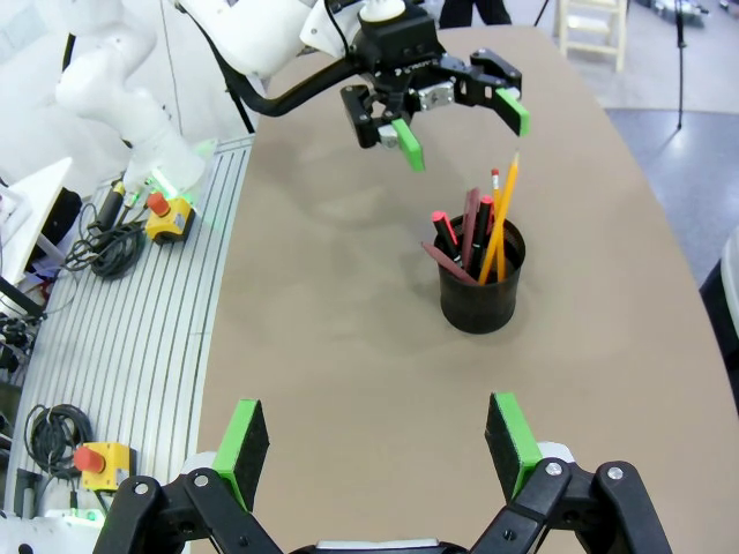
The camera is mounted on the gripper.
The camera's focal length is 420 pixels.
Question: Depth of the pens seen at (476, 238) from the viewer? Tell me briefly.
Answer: From the viewpoint of this photo, the pens seen at (476, 238) is 39.6 cm away.

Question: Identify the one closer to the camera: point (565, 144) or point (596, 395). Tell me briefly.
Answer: For point (565, 144) versus point (596, 395), closer to the camera is point (596, 395).

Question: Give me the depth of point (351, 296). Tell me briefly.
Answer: Looking through the camera, point (351, 296) is about 48.7 cm away.

